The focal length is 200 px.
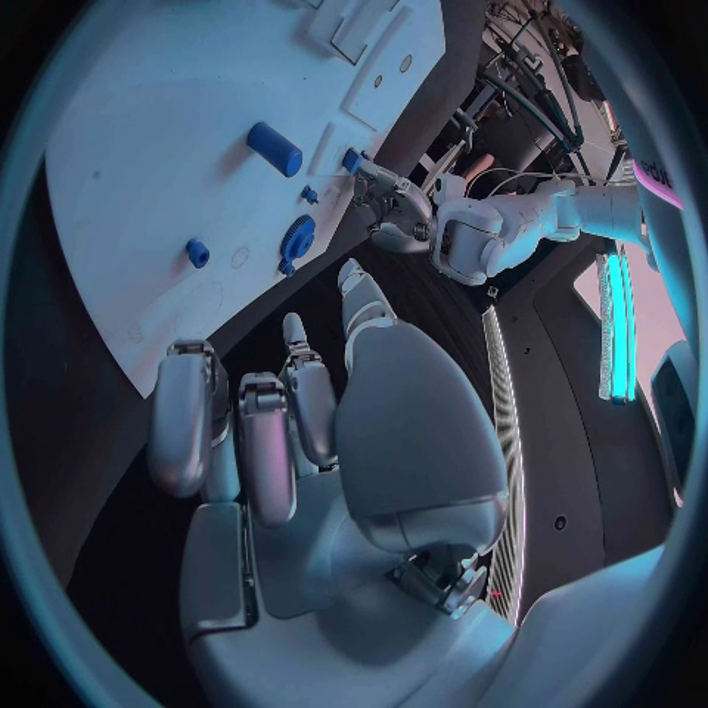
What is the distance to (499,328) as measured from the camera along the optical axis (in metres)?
2.287

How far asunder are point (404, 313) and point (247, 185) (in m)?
1.226

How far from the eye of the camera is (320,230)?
0.327m

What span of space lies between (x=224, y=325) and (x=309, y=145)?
0.218m

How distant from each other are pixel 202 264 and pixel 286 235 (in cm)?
14.9

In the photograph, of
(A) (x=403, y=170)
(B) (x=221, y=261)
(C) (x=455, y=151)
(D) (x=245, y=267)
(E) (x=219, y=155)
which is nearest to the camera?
(E) (x=219, y=155)

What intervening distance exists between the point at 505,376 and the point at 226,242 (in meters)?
2.428

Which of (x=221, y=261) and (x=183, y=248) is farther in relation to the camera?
(x=221, y=261)

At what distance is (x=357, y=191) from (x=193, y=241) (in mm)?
256

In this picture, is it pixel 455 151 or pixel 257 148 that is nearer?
pixel 257 148

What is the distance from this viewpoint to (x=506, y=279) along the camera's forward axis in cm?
238.8

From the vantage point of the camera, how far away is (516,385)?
1571mm

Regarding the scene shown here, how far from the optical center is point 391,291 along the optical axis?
1.276m

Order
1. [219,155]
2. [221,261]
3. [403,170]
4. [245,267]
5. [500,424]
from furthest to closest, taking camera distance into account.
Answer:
[500,424] → [403,170] → [245,267] → [221,261] → [219,155]

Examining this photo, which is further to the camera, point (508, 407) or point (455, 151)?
point (508, 407)

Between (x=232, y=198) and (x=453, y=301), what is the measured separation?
7.721 feet

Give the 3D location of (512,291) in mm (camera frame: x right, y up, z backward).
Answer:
(2523, 761, -2391)

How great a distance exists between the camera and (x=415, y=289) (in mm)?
1517

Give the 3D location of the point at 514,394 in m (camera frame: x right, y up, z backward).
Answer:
(1.635, -0.329, -1.548)

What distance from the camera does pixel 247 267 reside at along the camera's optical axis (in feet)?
0.687

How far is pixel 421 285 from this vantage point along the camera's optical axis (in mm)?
1642

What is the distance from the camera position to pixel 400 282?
55.57 inches

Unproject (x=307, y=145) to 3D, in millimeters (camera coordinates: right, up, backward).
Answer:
(-40, 162, -151)
